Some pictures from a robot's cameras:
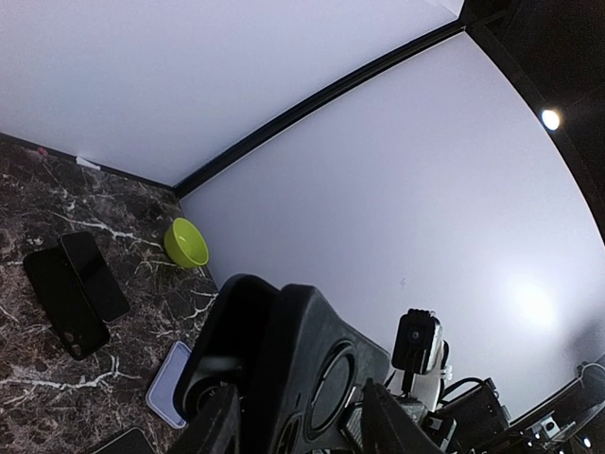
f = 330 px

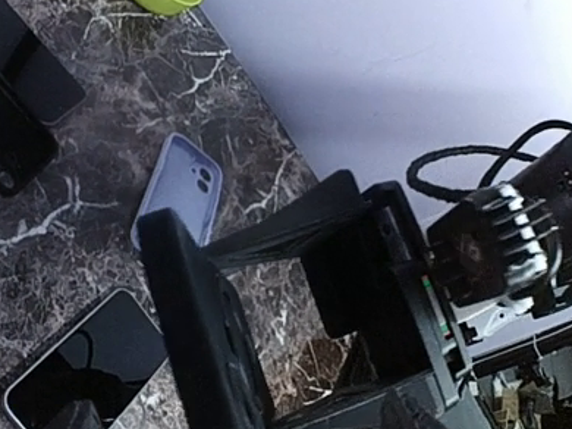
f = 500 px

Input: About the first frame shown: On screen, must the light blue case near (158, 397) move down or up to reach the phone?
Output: up
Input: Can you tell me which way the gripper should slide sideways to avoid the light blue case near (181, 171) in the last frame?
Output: right
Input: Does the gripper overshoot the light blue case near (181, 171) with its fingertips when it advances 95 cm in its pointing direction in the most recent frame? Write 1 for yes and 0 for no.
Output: 1
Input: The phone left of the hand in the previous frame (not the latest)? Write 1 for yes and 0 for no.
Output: 1
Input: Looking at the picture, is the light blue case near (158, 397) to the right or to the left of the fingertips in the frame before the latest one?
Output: left
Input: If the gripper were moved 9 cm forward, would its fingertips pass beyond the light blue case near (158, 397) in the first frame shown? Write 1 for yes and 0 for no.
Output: 0
